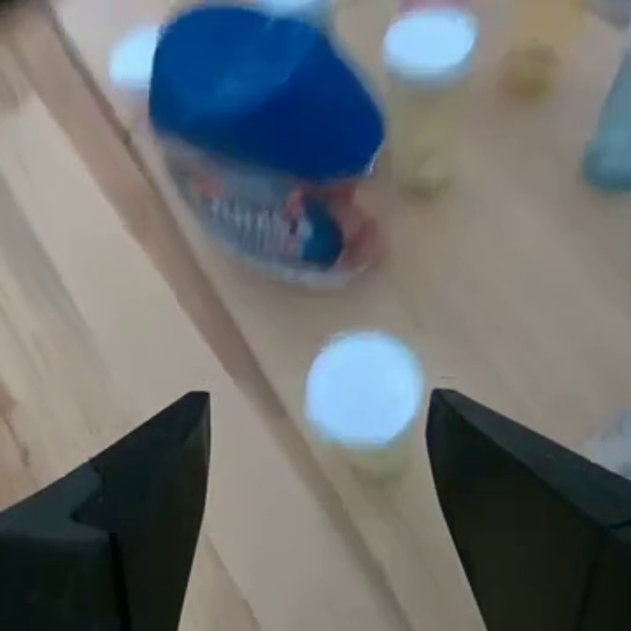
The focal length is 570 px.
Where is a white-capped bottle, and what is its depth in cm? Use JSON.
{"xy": [433, 32], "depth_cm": 16.8}
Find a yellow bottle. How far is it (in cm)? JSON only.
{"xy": [531, 81], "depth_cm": 22.1}
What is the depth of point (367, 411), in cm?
12.8
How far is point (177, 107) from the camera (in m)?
0.145
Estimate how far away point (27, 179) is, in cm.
33.3
